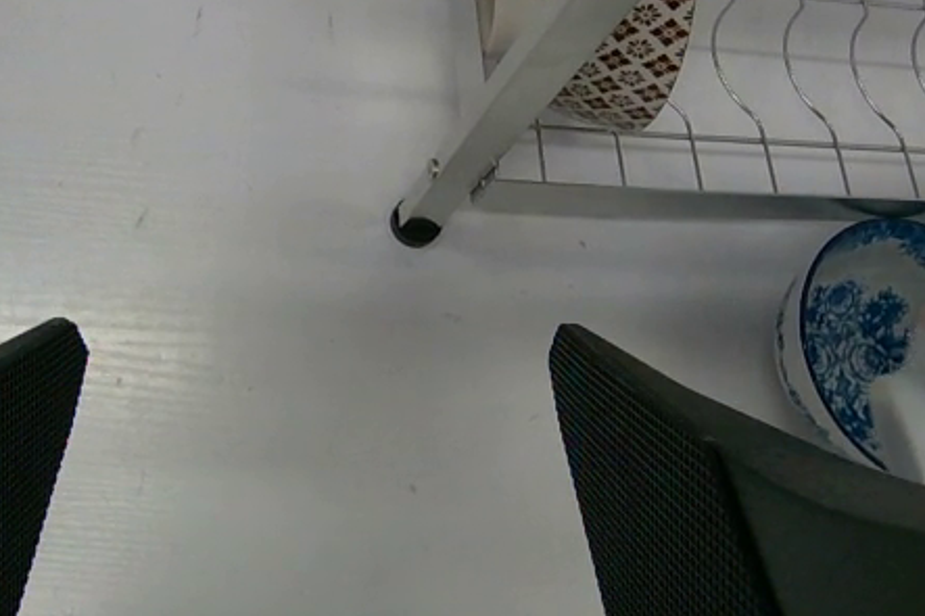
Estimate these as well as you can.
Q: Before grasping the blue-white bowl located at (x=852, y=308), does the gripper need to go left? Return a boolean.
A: False
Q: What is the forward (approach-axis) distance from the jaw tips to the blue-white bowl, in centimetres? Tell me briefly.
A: 14.5 cm.
